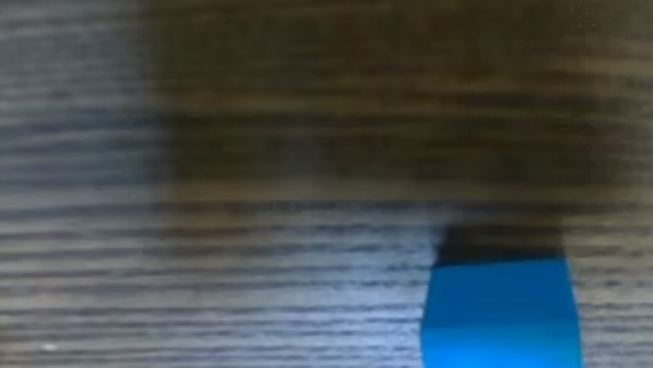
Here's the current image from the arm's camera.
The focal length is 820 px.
Could you check if the spot at pixel column 391, row 136 is closer to the camera than 2 inches? Answer yes or no.
no
how far is the spot at pixel column 414, row 244 from the spot at pixel column 18, row 158 in real life
Reply in plain English.
The distance separating the spot at pixel column 18, row 158 and the spot at pixel column 414, row 244 is roughly 2.9 inches.
Measure how far the spot at pixel column 346, row 38 and the spot at pixel column 391, row 136 are from each other. Reply in plain English.
The estimated distance from the spot at pixel column 391, row 136 to the spot at pixel column 346, row 38 is 0.7 inches.
Please determine how far apart the spot at pixel column 539, row 286 and the spot at pixel column 231, row 81 are. Reply in plain English.
The distance separating the spot at pixel column 539, row 286 and the spot at pixel column 231, row 81 is roughly 2.5 inches.
Give me the depth of the spot at pixel column 414, row 244. Reply in plain English.
In camera coordinates, the spot at pixel column 414, row 244 has a depth of 6.0 inches.
Range to the spot at pixel column 18, row 158? Reply in plain English.
The picture puts the spot at pixel column 18, row 158 at a depth of 6.4 inches.
distance from camera to the spot at pixel column 539, row 286? Reply in plain English.
The spot at pixel column 539, row 286 appears at a camera distance of 5.4 inches.
the depth at the spot at pixel column 231, row 81? Reply in plain English.
The camera is separated from the spot at pixel column 231, row 81 by 5.9 inches.
